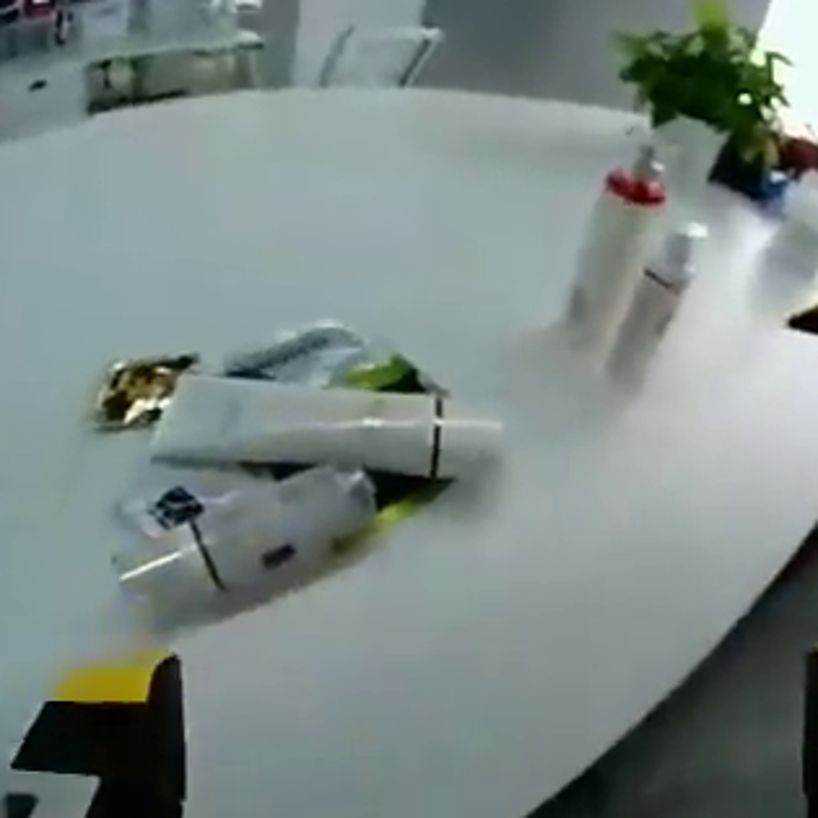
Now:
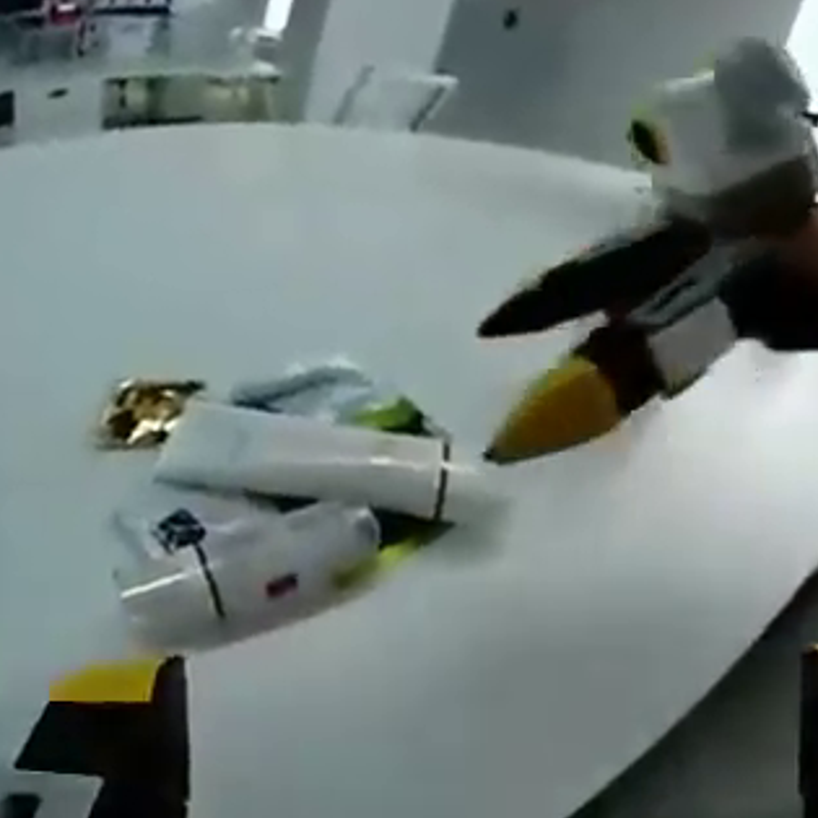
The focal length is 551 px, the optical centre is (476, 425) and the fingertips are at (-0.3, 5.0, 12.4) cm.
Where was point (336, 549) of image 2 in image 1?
[330, 515]
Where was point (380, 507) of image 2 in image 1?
[375, 469]
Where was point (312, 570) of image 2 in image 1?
[308, 538]
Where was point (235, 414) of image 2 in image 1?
[227, 385]
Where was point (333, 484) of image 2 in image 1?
[327, 448]
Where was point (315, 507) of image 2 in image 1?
[309, 474]
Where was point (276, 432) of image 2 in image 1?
[268, 400]
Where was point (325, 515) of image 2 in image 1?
[319, 482]
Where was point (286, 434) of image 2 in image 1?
[278, 402]
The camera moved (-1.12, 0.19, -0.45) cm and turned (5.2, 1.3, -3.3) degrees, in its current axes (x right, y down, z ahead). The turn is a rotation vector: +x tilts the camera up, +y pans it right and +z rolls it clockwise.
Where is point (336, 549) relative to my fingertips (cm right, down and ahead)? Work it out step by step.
Same point in image 1: (330, 515)
Lens distortion: small
Corrected for the turn = (330, 515) rotated by (-5.2, -1.3, 3.3) degrees = (307, 559)
Shift in x = 307 − 336 = -29 px
Pixels from centre = 307 − 476 = -169 px
Depth = (focal length × move right − pixels from centre × move ahead) ÷ shift = (551 × (-1.12) − (-169) × (-0.45)) ÷ (-29) = (-617.12 − 76.05) ÷ (-29) = -693.17 ÷ (-29) = 23.9 cm
Right of the camera ≈ -6.3 cm
Down from the camera ≈ 5.6 cm
Offset = (right, down, depth) − fingertips = (-6.3, 5.6, 23.9) − (-0.3, 5.0, 12.4) = (-6.0, 0.6, 11.5) cm
Is that point where the fingertips would close? no
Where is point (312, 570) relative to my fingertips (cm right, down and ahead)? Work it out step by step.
Same point in image 1: (308, 538)
Lens distortion: small
Corrected for the turn = (308, 538) rotated by (-5.2, -1.3, 3.3) degrees = (282, 582)
Shift in x = 282 − 312 = -30 px
Pixels from centre = 282 − 476 = -194 px
Depth = (focal length × move right − pixels from centre × move ahead) ÷ shift = (551 × (-1.12) − (-194) × (-0.45)) ÷ (-30) = (-617.12 − 87.3) ÷ (-30) = -704.42 ÷ (-30) = 23.5 cm
Right of the camera ≈ -7.4 cm
Down from the camera ≈ 6.5 cm
Offset = (right, down, depth) − fingertips = (-7.4, 6.5, 23.5) − (-0.3, 5.0, 12.4) = (-7.1, 1.5, 11.1) cm
Is that point where the fingertips would close? no
